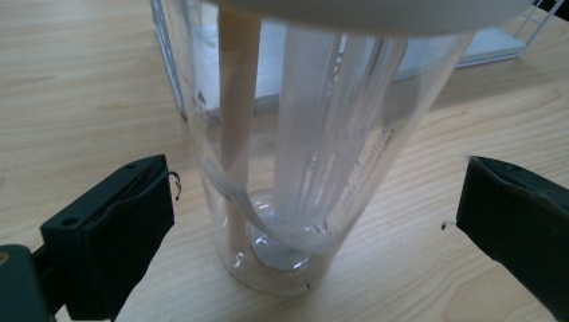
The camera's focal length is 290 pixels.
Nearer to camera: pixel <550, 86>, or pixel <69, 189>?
Between pixel <550, 86> and pixel <69, 189>, the lens is nearest to pixel <69, 189>.

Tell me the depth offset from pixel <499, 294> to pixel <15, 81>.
Along the optical axis, pixel <15, 81> lies beyond pixel <499, 294> by 2.9 inches.

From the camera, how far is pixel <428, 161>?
Pixel <428, 161> is at a depth of 8.9 inches.

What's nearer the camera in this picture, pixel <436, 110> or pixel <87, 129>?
Looking at pixel <436, 110> and pixel <87, 129>, the camera sits closer to pixel <87, 129>.

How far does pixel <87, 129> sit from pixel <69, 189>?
Pixel <69, 189> and pixel <87, 129> are 2.1 inches apart.

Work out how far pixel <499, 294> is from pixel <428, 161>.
The estimated distance from pixel <428, 161> to pixel <499, 294> is 3.8 inches.

